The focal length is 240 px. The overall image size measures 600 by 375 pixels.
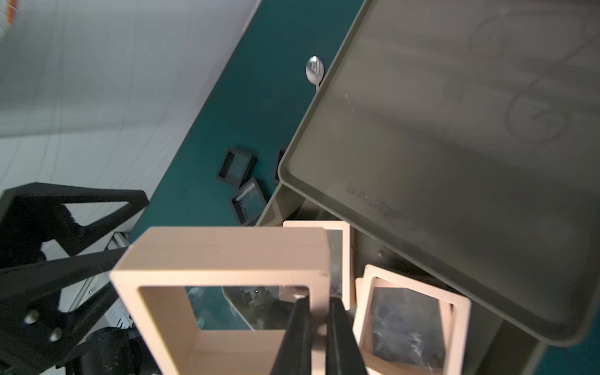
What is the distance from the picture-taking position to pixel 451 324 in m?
0.173

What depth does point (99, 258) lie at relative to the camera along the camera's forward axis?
16.4cm

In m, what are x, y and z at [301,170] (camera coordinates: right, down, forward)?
(0.002, -0.014, 0.203)

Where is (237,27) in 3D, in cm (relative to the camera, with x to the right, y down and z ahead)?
(-16.1, -39.0, 61.3)

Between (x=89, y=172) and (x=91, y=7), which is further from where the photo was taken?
(x=89, y=172)

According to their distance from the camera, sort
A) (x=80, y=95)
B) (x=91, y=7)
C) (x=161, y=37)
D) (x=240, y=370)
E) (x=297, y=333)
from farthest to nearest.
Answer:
(x=161, y=37)
(x=80, y=95)
(x=91, y=7)
(x=240, y=370)
(x=297, y=333)

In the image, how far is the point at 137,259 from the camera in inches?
3.10

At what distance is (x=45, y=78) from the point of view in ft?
1.407

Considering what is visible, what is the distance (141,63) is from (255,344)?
0.597 m

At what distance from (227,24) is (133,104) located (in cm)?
28.8

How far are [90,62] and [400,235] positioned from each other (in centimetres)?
60.3

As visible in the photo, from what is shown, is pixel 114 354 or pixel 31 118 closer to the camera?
pixel 114 354

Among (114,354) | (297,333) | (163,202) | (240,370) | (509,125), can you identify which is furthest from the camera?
(163,202)

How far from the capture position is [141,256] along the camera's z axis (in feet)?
0.261

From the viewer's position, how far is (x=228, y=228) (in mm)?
94

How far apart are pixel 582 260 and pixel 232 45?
71.5 cm

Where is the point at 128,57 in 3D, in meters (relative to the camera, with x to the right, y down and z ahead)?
(-0.348, -0.247, 0.491)

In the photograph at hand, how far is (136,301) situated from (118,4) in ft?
1.912

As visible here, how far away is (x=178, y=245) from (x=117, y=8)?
0.575m

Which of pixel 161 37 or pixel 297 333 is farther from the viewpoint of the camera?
pixel 161 37

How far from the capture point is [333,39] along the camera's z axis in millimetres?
495

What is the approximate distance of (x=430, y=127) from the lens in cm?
17.1

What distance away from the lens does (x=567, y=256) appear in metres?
0.123
